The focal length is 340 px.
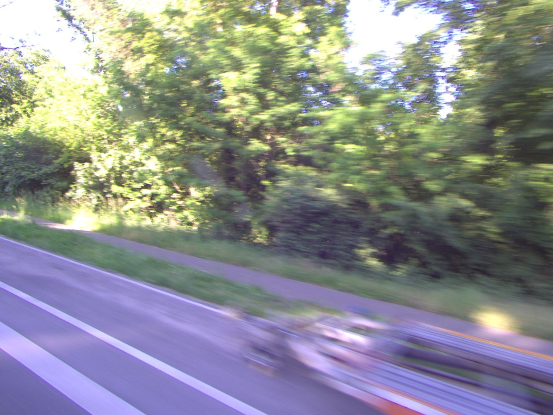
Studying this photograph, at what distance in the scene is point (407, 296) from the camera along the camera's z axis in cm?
785

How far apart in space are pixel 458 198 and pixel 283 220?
5.07 meters

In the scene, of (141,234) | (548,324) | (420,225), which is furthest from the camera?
(141,234)

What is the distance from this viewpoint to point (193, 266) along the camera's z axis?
9462 millimetres

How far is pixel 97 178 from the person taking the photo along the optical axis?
61.0 ft

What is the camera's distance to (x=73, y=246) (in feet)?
30.1

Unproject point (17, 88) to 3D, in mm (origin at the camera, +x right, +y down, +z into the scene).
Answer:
(-26745, -11826, 36203)

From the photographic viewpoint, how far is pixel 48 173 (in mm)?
19205

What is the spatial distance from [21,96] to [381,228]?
40346 millimetres

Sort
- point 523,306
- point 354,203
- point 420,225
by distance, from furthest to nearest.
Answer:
point 354,203
point 420,225
point 523,306

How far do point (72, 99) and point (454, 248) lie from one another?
2030cm

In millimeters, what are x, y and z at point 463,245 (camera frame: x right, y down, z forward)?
(5255, 1023, 9437)

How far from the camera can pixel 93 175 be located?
17664mm

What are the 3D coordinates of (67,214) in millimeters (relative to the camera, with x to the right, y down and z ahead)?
(-9776, 313, 16195)

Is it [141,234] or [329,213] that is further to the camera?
[141,234]

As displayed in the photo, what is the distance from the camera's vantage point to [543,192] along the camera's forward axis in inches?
321

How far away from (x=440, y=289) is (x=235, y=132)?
31.1ft

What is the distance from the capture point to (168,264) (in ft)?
27.5

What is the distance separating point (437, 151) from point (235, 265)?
258 inches

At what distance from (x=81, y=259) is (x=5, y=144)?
1732 cm

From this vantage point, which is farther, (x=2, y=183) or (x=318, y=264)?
(x=2, y=183)

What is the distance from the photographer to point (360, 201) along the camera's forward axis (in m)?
12.4

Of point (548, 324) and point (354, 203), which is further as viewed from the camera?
point (354, 203)
